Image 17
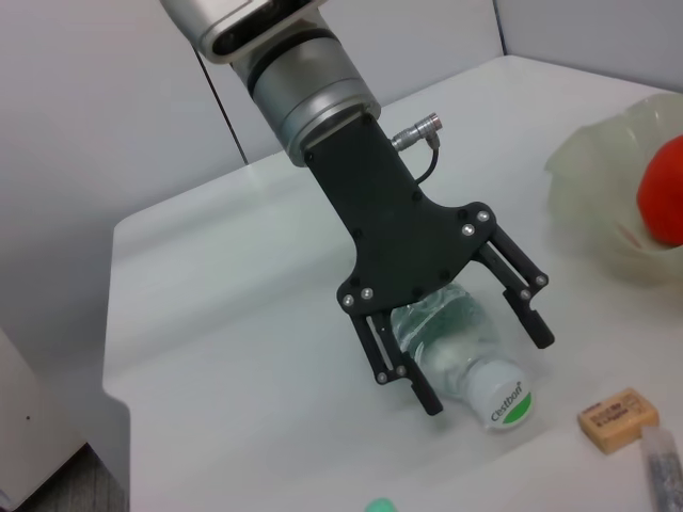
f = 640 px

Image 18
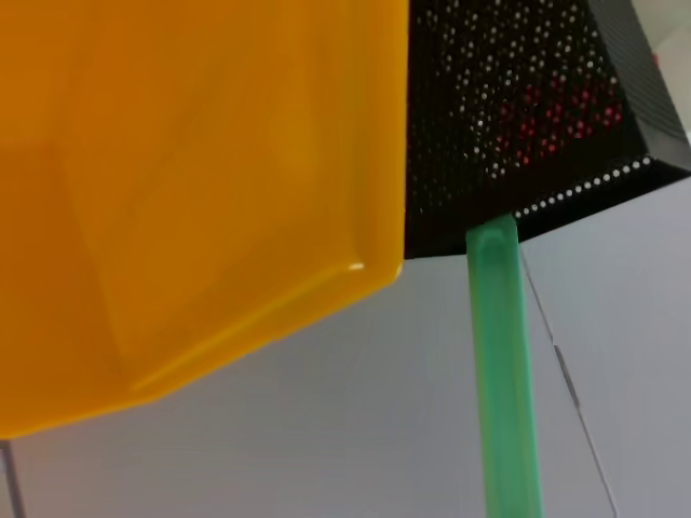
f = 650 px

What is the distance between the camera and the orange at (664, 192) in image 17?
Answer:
Approx. 41.8 cm
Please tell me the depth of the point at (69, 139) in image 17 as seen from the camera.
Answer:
Approx. 81.4 cm
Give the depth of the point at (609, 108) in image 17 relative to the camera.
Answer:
Approx. 66.5 cm
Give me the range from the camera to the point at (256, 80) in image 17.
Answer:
Approx. 32.5 cm
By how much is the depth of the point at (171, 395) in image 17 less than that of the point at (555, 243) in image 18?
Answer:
9.2 cm
